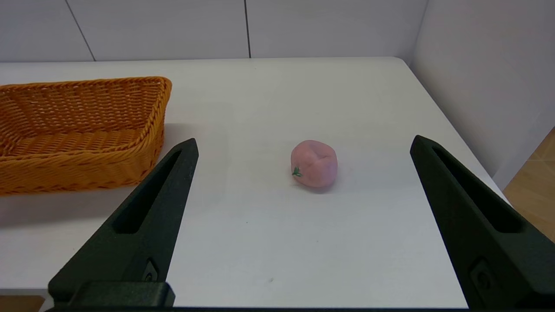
How far does the camera sit from the spot at (450, 37)?
Along the camera's viewing axis, the spot at (450, 37) is 19.5 inches out.
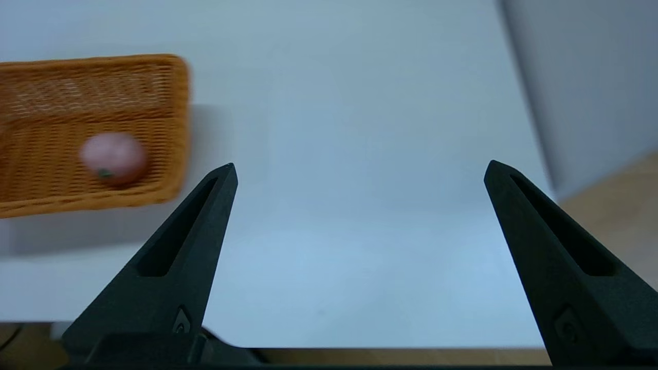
How far does the camera sit from the peach at (112, 159)?
Along the camera's viewing axis, the peach at (112, 159) is 14.4 inches out.
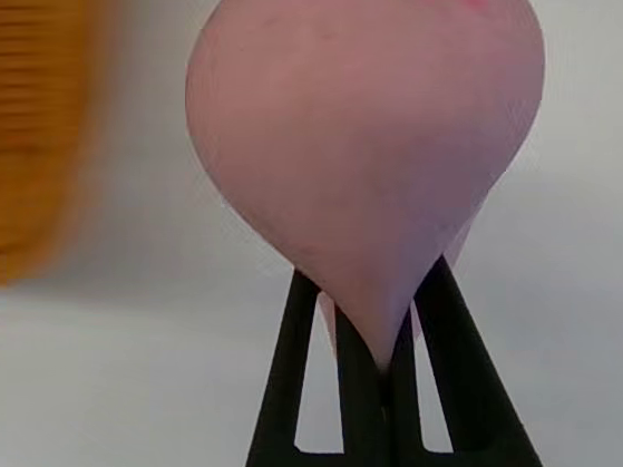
How far does the camera sit from the spot at (48, 436)?
Along the camera's viewing axis, the spot at (48, 436) is 10.4 inches out.
